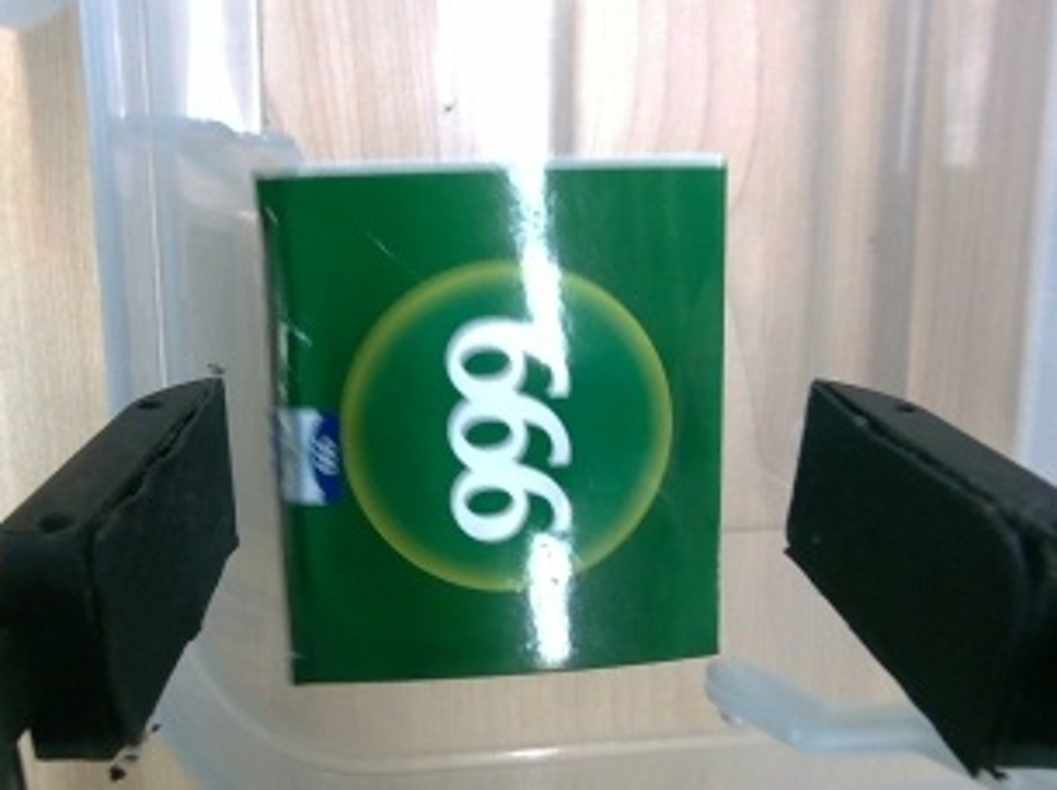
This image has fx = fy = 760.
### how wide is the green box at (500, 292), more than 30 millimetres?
yes

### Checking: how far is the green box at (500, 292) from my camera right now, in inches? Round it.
about 5 inches

